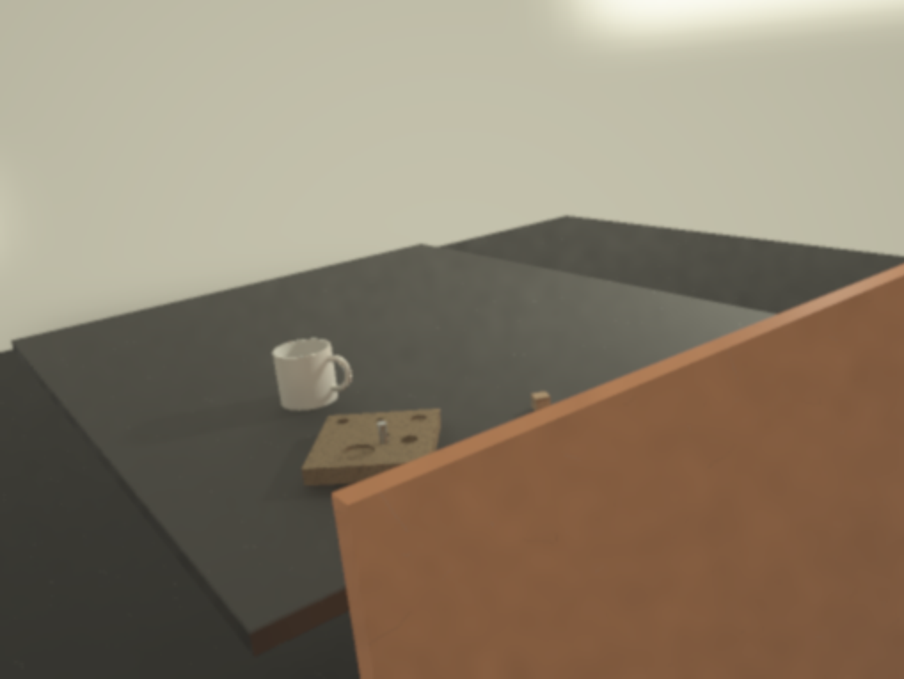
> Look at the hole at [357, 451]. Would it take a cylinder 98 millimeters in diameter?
No
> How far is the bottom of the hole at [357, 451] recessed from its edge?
6 millimeters
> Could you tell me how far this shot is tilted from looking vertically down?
72 degrees
